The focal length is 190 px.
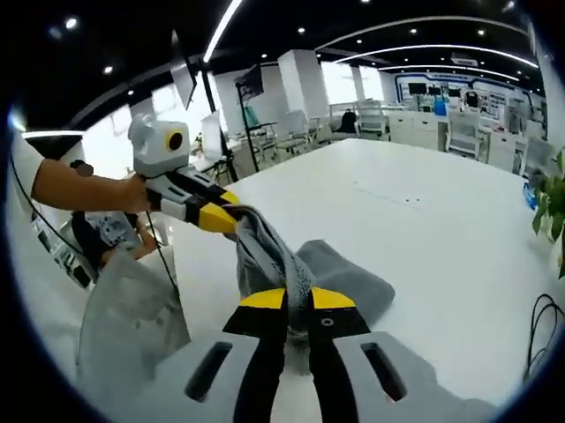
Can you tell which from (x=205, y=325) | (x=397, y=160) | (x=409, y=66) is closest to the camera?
(x=205, y=325)

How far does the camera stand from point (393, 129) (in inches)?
99.00

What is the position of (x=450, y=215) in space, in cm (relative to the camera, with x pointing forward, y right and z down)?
(35.1, 41.0, 2.4)

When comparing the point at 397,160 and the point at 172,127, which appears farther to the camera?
the point at 397,160

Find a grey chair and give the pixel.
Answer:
(132, 308)

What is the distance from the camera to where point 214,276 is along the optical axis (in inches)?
14.66

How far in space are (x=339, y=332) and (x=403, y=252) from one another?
1.060 ft

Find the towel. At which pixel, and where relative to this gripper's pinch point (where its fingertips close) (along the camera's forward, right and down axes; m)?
(274, 260), offset (0.016, -0.025, -0.012)

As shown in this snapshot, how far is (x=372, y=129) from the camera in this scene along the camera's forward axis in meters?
2.771

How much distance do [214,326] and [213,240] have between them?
283 mm

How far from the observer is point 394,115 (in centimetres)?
240.7

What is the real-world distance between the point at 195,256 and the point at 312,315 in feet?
1.528

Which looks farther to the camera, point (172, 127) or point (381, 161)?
point (381, 161)

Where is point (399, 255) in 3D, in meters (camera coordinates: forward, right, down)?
(0.312, 0.210, 0.096)

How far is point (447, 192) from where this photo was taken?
0.435 m

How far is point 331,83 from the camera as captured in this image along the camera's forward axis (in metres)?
4.988

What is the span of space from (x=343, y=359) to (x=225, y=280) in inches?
14.37

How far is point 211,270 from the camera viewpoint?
0.387m

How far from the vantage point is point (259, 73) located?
1.593 m
